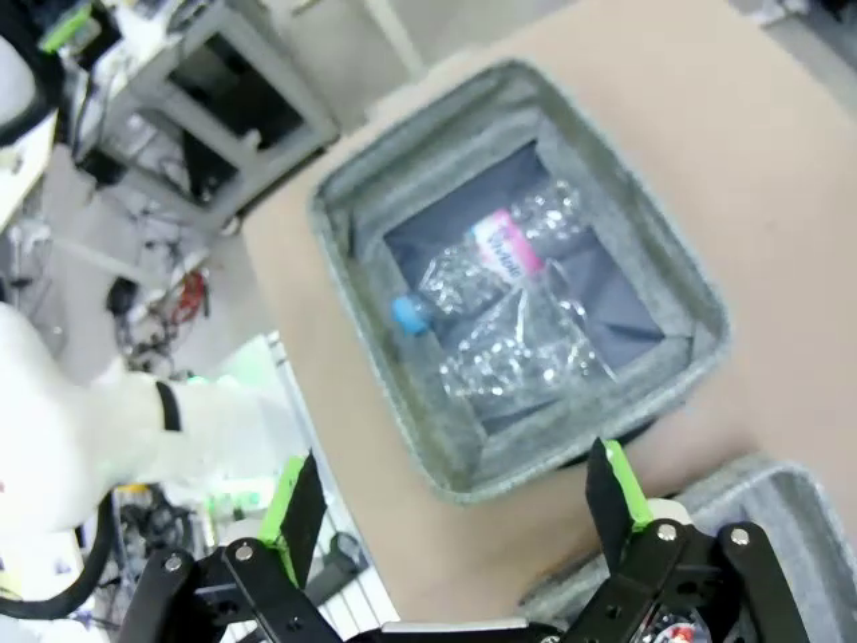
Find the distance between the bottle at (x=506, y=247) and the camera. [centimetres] Roughly 39.6 cm from the viewpoint.
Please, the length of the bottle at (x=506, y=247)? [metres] It measures roughly 0.183 m.
